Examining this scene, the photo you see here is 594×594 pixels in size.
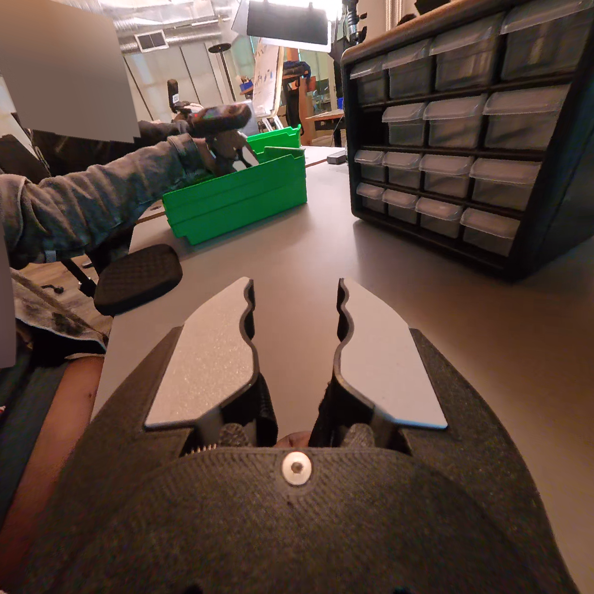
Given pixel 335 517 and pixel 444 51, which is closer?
pixel 335 517

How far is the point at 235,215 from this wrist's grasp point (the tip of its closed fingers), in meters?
0.397

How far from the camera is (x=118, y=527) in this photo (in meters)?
0.042

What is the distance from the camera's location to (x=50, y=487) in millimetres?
183

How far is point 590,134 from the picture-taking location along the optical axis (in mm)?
164

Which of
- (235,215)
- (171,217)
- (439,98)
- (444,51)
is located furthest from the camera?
(235,215)

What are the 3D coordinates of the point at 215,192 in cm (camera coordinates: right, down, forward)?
(-14.6, -18.8, 44.7)

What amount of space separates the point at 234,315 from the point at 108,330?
6.026 ft

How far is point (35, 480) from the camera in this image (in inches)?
7.24

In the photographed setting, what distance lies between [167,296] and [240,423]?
13.10 inches

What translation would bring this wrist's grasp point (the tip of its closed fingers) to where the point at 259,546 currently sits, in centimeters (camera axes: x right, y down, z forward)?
(-0.6, 4.9, -10.4)

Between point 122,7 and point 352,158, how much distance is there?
696.4 cm

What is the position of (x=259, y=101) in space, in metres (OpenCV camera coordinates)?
(-0.174, -0.898, 1.143)

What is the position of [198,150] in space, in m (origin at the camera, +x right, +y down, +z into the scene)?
(-0.193, -0.286, 0.487)

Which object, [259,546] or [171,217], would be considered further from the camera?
[171,217]

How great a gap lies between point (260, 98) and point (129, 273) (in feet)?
3.725

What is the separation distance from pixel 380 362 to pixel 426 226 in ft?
0.973

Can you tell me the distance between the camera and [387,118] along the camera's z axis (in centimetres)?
28.8

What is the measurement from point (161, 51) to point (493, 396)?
745.9cm

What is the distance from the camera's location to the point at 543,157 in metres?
0.183

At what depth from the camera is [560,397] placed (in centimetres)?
16.1

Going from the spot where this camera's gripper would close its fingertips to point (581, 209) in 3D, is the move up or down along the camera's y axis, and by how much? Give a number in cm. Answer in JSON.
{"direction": "up", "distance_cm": 6.6}

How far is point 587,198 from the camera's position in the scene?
20.8cm

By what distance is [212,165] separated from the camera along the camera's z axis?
1.631ft

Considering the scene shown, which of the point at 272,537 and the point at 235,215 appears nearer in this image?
the point at 272,537

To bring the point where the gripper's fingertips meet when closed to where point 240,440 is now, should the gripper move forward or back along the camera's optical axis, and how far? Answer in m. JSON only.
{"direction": "back", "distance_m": 0.087}

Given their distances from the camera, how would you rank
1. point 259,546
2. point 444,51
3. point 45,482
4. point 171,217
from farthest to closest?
point 171,217 > point 444,51 > point 45,482 > point 259,546
